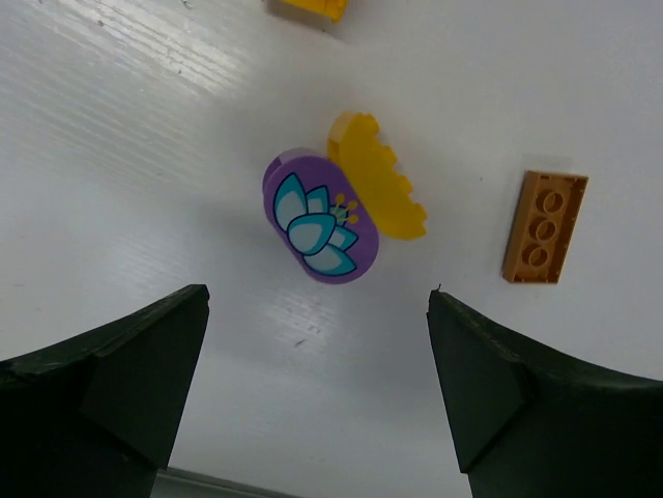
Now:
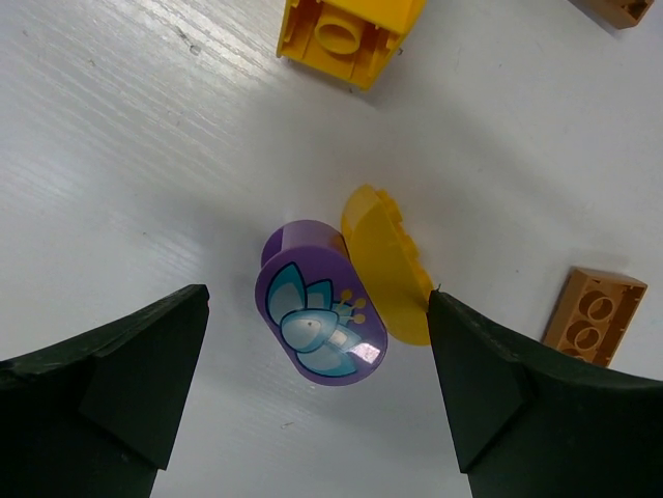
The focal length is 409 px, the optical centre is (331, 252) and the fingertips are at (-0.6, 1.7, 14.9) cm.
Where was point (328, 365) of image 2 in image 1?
[332, 265]
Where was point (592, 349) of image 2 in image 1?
[551, 240]
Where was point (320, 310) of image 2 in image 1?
[320, 214]
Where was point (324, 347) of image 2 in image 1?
[326, 248]
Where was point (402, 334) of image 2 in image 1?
[391, 231]
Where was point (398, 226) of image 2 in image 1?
[377, 137]
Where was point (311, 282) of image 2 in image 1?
[310, 189]
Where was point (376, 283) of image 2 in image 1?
[364, 187]
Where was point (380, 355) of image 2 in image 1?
[374, 250]
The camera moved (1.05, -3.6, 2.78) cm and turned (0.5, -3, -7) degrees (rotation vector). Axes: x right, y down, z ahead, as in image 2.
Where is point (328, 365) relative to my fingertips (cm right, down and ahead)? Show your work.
Match in image 1: (332, 265)
Lens distortion: small
With the camera's turn undone = (332, 265) rotated by (-0.5, 3, 7) degrees = (352, 270)
Shift in y = 270 - 365 = -95 px
Pixels from centre = 270 - 252 = 18 px
Depth = (focal length * move down - pixels from centre * move ahead) / shift = (409 * (-3.6) - 18 * 2.78) / (-95) = (-1472.4 - 50.04) / (-95) = -1522.44 / (-95) = 16.0 cm
Right of the camera = (x - centre x) * depth / focal length = (328 - 331) * 16.0 / 409 = -0.1 cm
Down from the camera = (y - centre y) * depth / focal length = (365 - 252) * 16.0 / 409 = 4.4 cm
Offset = (right, down, depth) - fingertips = (-0.1, 4.4, 16.0) - (-0.6, 1.7, 14.9) = (0.5, 2.7, 1.1) cm
Would closing now pinch that exact spot? no
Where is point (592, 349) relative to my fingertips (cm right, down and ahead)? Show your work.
Match in image 1: (551, 240)
Lens distortion: small
With the camera's turn undone = (551, 240) rotated by (-0.5, 3, 7) degrees = (579, 272)
Shift in y = 272 - 349 = -77 px
Pixels from centre = 272 - 252 = 20 px
Depth = (focal length * move down - pixels from centre * move ahead) / shift = (409 * (-3.6) - 20 * 2.78) / (-77) = (-1472.4 - 55.6) / (-77) = -1528 / (-77) = 19.8 cm
Right of the camera: about 12.8 cm
Down from the camera: about 4.8 cm
Offset = (right, down, depth) - fingertips = (12.8, 4.8, 19.8) - (-0.6, 1.7, 14.9) = (13.4, 3.1, 4.9) cm
Would closing now pinch that exact spot? no
